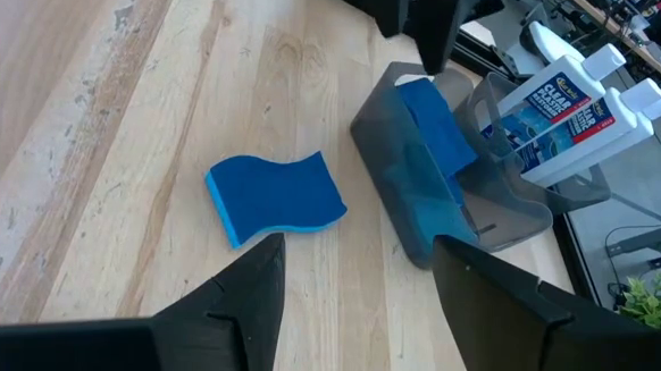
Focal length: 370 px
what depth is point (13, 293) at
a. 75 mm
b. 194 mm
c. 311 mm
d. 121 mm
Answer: b
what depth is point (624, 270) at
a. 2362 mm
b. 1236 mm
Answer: a
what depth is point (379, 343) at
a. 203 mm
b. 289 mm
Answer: b
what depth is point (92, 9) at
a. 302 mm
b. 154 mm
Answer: a
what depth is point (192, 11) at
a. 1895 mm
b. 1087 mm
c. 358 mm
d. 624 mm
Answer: c
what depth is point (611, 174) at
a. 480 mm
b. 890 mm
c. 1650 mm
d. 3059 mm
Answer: d
